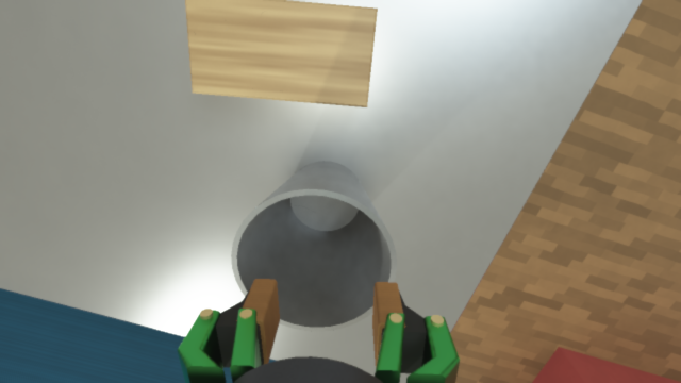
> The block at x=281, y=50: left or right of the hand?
Left for the block at x=281, y=50.
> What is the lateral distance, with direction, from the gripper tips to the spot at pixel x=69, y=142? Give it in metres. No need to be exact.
From here, 0.20 m to the left.
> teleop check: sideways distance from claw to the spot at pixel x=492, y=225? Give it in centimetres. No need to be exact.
Something like 12 cm to the right.
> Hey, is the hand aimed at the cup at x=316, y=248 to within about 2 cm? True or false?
false
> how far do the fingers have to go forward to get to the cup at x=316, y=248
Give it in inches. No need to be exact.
Still 4 in.
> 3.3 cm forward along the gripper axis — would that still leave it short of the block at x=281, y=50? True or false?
true
